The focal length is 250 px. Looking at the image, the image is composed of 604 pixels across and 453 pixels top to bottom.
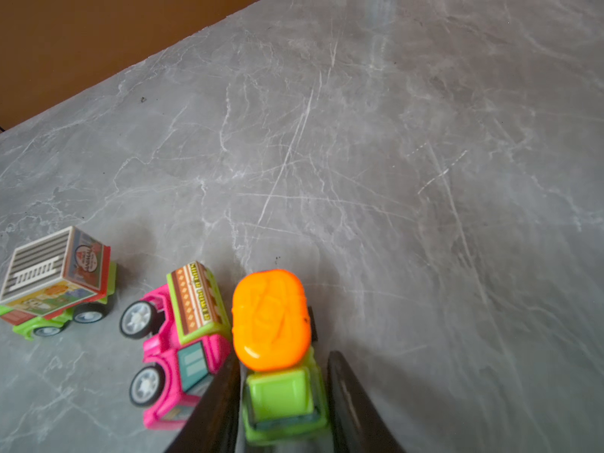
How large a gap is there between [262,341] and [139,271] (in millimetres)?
99

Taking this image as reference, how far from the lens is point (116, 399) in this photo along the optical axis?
106mm

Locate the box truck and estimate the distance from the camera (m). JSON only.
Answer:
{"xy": [55, 282], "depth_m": 0.098}

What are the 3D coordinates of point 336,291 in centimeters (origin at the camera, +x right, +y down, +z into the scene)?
(1.5, 2.8, 11.9)

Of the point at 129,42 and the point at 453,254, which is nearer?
the point at 453,254

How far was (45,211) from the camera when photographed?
0.560ft

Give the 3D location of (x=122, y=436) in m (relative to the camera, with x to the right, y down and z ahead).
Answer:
(-0.072, 0.079, 0.099)

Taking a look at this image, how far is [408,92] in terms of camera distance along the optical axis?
0.182 m

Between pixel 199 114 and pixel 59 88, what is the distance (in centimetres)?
24.6

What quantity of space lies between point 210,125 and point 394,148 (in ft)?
0.450

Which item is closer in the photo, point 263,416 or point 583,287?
point 263,416

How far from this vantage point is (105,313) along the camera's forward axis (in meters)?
0.125

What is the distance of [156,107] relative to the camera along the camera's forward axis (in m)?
0.219

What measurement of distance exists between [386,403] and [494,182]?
11.3 centimetres

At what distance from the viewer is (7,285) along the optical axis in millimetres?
99

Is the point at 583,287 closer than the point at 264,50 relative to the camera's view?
Yes

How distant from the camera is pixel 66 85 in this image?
0.956 feet

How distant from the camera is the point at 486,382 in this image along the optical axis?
0.318 feet

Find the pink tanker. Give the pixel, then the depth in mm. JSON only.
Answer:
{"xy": [185, 337], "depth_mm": 90}

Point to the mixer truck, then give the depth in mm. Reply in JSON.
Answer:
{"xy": [274, 313], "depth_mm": 82}
